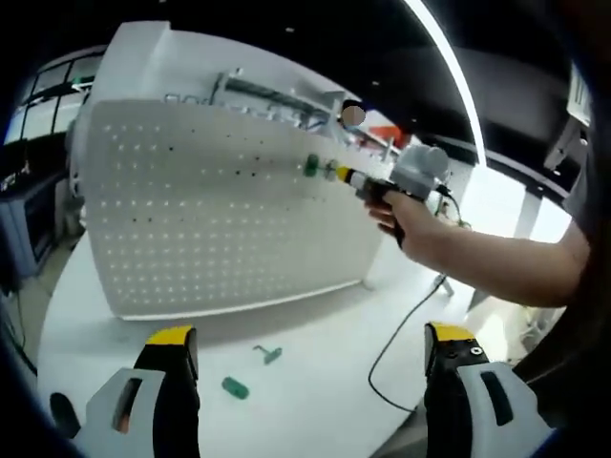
front-most of pixel [362, 265], pixel [389, 264]:
pixel [362, 265]
dist pixel [153, 155] to pixel [362, 265]:
594 mm
depth to pixel [153, 155]:
194 mm
